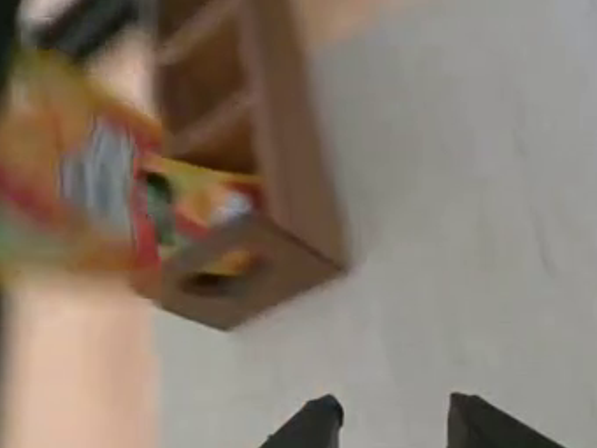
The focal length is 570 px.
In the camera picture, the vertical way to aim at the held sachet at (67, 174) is up.
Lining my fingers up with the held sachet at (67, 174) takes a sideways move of 8 cm to the left.
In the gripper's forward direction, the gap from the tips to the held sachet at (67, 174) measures 5 cm.
